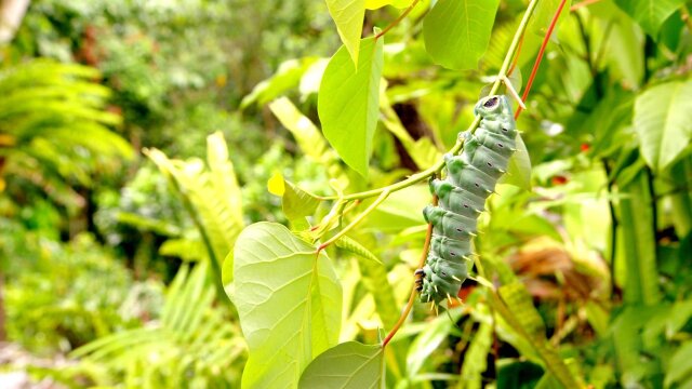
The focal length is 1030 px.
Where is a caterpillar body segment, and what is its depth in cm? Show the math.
Location: (465, 198)
Edges: (428, 302), (502, 96)
Apparent size = √((502 − 428)² + (302 − 96)²) = 219 px
Real size ≈ 9.8 cm
Depth = focal length × real size ÷ apparent size = 1030 × 9.8 ÷ 219 = 46.1 cm
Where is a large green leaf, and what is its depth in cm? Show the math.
Location: (351, 103)
Edges: (347, 163), (363, 39)
Apparent size = √((363 − 347)² + (163 − 39)²) = 125 px
Real size ≈ 6.5 cm
Depth = focal length × real size ÷ apparent size = 1030 × 6.5 ÷ 125 = 53.6 cm
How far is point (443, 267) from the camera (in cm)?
46.3
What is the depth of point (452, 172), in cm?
46.6
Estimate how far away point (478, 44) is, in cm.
53.7
